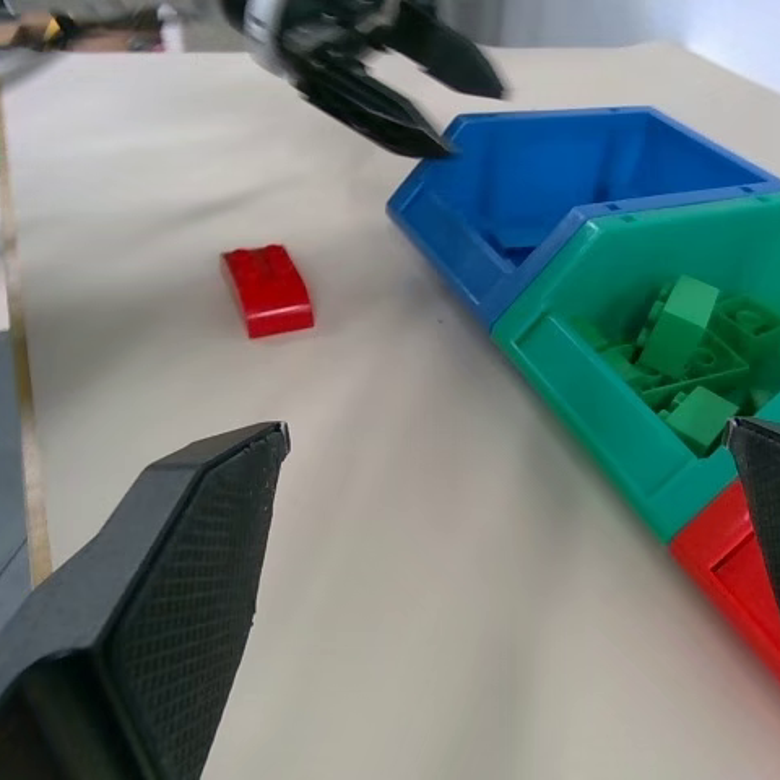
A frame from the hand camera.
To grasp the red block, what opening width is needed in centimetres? 3.2 centimeters
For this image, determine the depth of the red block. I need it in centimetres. 30.9 centimeters
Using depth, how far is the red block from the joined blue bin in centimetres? 19.9 centimeters
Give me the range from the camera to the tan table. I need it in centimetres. 23.1 centimeters
